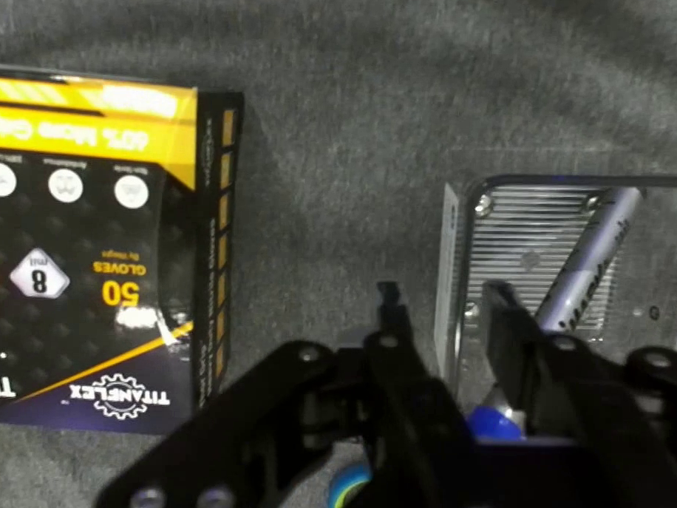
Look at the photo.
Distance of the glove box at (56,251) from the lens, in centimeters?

Approx. 19.3 cm

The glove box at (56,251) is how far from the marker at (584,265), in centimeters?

Approx. 19.5 cm

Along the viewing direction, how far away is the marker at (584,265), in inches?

Approx. 8.2 in

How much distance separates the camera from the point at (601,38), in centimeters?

Approx. 22.3 cm

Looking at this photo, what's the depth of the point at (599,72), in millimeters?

Approx. 228 mm

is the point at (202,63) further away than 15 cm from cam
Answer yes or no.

Yes

